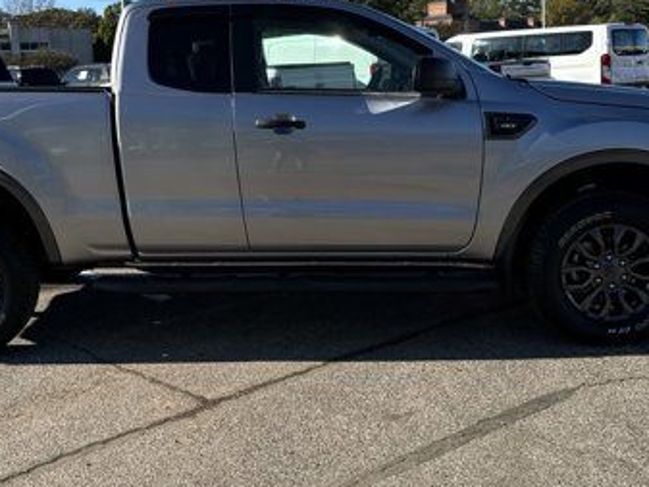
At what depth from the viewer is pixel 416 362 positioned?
4838mm

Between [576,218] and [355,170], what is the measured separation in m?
1.20

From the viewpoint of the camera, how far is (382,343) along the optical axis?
5.15 metres

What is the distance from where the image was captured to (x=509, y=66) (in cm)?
2092

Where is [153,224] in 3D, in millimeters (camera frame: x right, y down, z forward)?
(-926, -104, 4781)

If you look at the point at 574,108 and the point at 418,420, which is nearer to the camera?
the point at 418,420

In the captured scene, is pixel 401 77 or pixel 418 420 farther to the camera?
pixel 401 77

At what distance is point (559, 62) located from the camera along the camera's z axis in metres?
21.0

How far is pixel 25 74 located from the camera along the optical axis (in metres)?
16.3

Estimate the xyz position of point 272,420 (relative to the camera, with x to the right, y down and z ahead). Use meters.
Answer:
(-0.24, 0.80, 4.10)

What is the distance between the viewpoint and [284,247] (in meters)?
4.89

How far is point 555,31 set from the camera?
70.4 ft

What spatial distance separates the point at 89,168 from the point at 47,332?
4.27 feet

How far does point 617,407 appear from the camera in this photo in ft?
13.9

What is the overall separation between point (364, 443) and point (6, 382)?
77.9 inches

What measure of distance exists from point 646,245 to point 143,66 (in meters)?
2.86

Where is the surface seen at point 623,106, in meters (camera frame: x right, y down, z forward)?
(1.58, -0.73, 4.88)

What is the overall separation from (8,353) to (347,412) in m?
2.10

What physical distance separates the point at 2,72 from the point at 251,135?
819cm

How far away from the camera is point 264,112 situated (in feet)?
15.4

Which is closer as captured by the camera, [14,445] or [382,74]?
[14,445]
